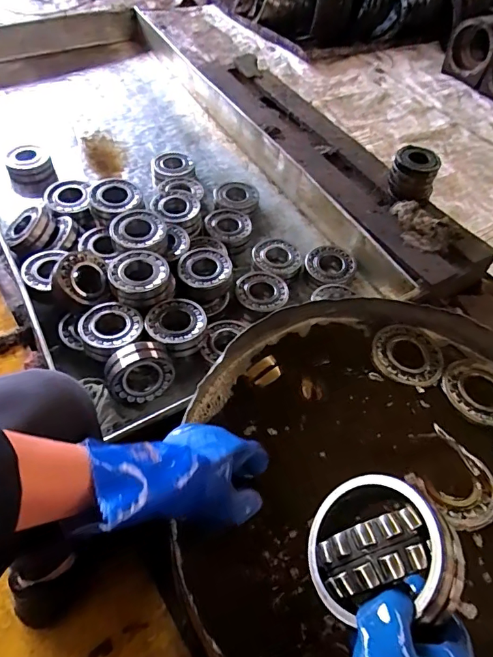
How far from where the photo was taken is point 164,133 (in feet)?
3.749

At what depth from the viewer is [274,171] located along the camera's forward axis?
1057mm

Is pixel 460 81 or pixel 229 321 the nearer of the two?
pixel 229 321

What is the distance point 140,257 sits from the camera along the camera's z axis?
803mm

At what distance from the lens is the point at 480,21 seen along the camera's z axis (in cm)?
149.3

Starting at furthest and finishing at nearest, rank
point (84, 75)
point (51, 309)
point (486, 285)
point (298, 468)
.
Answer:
point (84, 75), point (486, 285), point (51, 309), point (298, 468)

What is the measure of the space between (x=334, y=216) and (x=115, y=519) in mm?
803

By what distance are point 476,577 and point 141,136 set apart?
1.129 meters

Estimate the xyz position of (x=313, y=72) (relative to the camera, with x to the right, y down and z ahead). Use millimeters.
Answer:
(229, -871, 1519)

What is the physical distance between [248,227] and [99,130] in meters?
0.519

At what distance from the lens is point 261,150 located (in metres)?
1.077

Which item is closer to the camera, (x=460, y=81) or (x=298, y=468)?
(x=298, y=468)

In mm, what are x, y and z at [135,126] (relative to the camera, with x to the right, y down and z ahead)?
(-283, -519, 1147)

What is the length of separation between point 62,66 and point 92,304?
93.6 cm

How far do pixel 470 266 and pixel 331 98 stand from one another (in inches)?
31.14

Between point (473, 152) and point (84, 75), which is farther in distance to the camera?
point (473, 152)

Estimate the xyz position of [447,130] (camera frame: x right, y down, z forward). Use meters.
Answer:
(0.642, -0.631, 1.428)

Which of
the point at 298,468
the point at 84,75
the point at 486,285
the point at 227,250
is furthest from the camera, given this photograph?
the point at 84,75

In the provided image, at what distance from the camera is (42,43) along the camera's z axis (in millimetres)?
1254

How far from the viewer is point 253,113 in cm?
124.3

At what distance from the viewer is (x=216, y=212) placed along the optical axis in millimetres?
984

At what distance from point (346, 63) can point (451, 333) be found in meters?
1.280

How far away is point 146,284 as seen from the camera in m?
0.773
